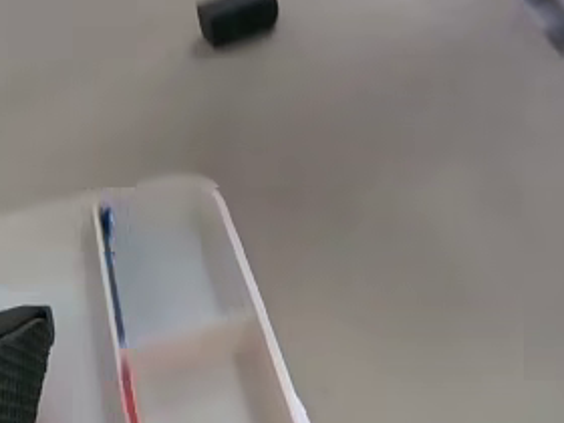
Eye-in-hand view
Q1. Find the depth of pixel (488, 146). (in inches) No need to be exact.
A1. 11

Q2. Estimate the true distance between the small black block seen at (236, 13) and pixel (488, 146). (in inches) No need to be exact.
A2. 5

Q3. Of the small black block seen at (236, 13) and pixel (83, 305), which one is farther from the camera?
A3. small black block seen at (236, 13)

Q4. What's the distance to pixel (552, 109) from the camera position (inches)? No need to be exact.
A4. 11

Q5. is pixel (27, 325) nearer to camera compared to pixel (196, 297)
A5. Yes.

Q6. In terms of distance from the camera, does pixel (486, 27) exceed pixel (166, 399)?
A6. Yes.

Q7. Can you measure pixel (83, 305) to pixel (166, 399) (inches)? No need to be exact.
A7. 2

